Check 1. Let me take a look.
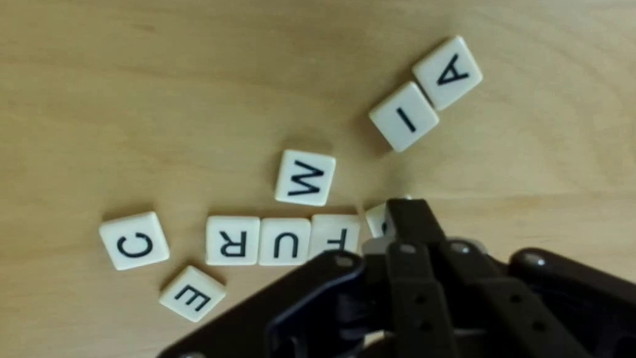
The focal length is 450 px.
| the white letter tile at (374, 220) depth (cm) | 17.3 |
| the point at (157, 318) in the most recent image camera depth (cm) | 17.8 |
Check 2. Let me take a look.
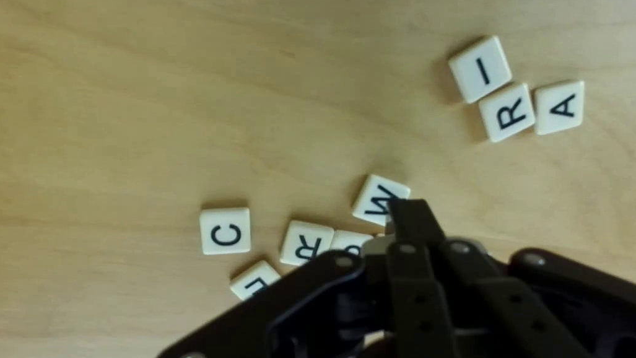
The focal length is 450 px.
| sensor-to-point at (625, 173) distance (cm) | 19.7 |
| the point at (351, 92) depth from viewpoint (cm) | 16.4 |
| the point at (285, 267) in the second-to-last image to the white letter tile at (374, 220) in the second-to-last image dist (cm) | 3.9 |
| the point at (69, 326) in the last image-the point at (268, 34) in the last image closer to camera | point at (268, 34) in the last image |
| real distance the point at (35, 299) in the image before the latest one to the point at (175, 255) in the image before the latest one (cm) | 5.1 |
